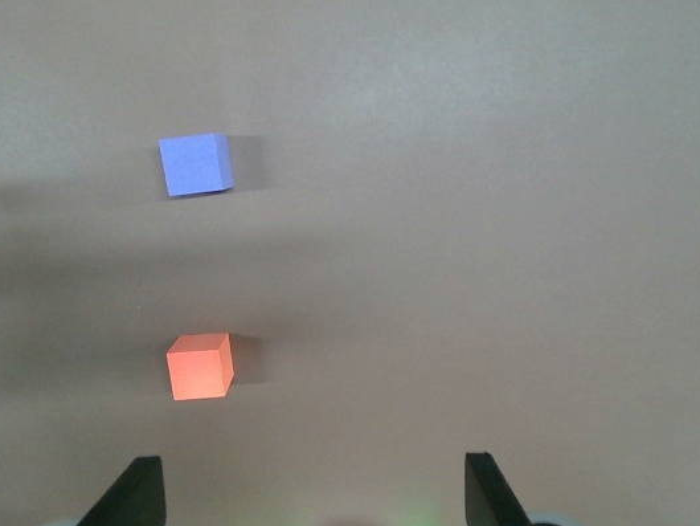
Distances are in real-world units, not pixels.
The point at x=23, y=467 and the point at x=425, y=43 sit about 759 millimeters from each other.
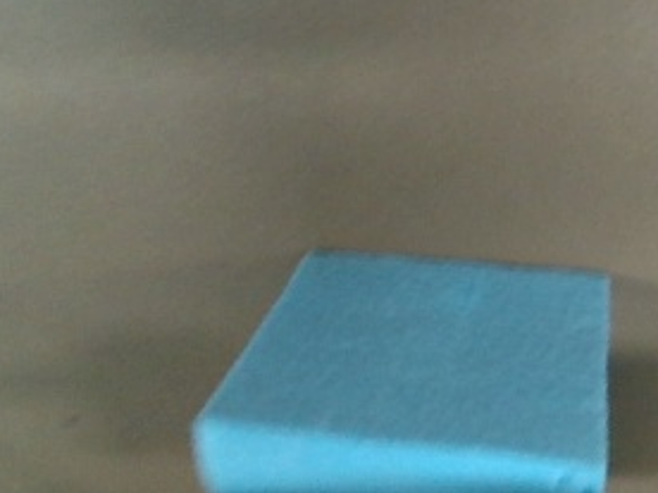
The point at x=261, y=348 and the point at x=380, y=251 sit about 35 millimeters from each other.
